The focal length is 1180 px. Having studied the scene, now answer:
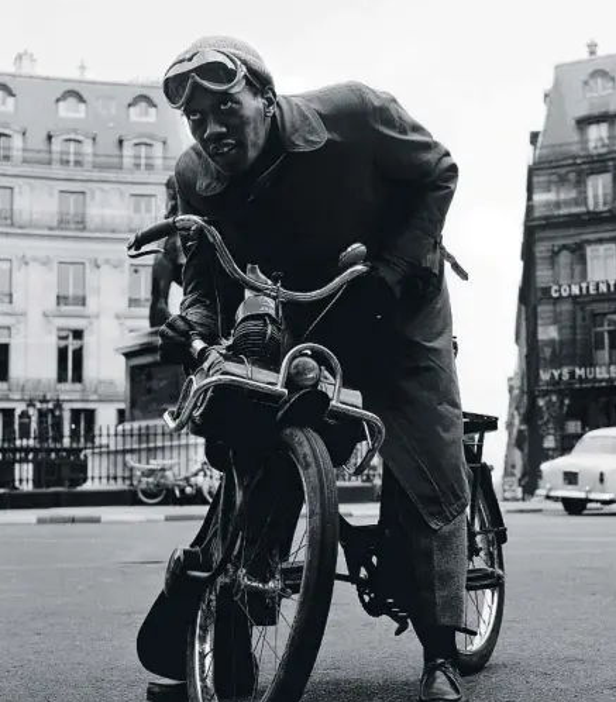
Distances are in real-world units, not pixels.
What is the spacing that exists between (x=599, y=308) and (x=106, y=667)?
5045 centimetres

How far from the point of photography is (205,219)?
9.62ft

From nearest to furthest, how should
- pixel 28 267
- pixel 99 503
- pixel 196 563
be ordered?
pixel 196 563
pixel 99 503
pixel 28 267

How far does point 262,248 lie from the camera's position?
2895 mm

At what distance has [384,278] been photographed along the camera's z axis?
2834mm

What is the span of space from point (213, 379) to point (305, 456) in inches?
10.5

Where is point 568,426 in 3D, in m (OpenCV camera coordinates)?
(11.47, 3.32, 51.96)

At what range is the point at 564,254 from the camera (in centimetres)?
5396

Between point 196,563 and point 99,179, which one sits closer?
point 196,563

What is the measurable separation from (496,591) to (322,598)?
1.53 m

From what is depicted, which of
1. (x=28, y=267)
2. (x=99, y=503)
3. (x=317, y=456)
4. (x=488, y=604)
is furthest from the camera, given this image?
(x=28, y=267)

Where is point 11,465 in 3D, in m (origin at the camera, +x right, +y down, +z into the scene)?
(-6.05, 2.35, 24.26)

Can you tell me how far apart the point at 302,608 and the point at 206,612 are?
68 centimetres

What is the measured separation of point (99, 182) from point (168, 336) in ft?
175

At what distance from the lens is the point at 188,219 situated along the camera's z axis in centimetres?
276

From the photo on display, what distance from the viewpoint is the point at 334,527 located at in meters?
2.42

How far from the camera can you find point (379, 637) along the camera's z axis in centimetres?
468

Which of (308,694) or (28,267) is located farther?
(28,267)

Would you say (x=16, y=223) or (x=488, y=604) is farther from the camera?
(x=16, y=223)

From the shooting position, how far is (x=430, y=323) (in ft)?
9.98

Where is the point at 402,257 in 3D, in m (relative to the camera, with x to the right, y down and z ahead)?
(0.23, -0.23, 2.86)

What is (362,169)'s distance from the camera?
9.29 feet

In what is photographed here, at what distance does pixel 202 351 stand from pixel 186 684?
0.88 m
